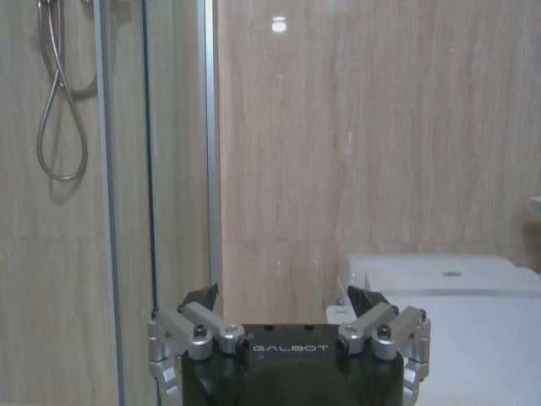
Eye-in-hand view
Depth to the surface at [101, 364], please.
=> 904 mm
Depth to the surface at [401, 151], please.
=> 839 mm
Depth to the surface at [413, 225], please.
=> 845 mm
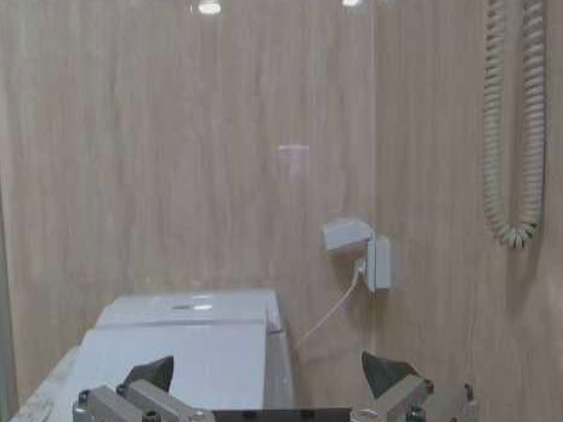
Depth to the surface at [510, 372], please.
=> 489 mm
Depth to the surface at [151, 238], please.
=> 1082 mm
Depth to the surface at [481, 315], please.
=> 564 mm
